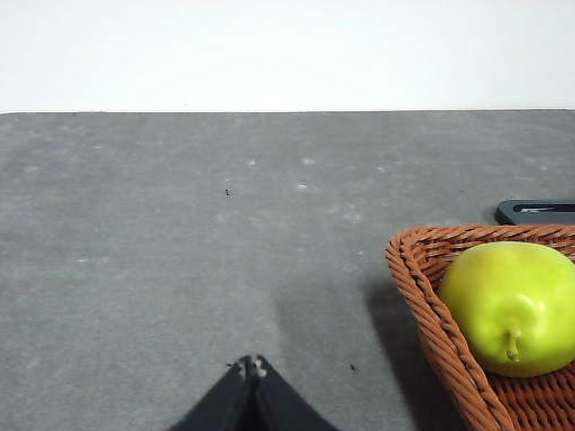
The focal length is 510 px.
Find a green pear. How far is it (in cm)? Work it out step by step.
Position in the image: (518, 308)
Edges: (485, 244), (561, 368)
Apparent span = sqrt((561 - 485)^2 + (368 - 244)^2) = 145 px
True span ≈ 7.0 cm
Distance from the camera = focal length * true span / apparent span = 510 * 7.0 / 145 = 24.6 cm
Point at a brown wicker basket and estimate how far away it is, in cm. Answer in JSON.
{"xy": [447, 326], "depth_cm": 24.4}
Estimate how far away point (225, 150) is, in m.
0.60
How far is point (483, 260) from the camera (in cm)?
25.9
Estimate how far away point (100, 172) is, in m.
0.54
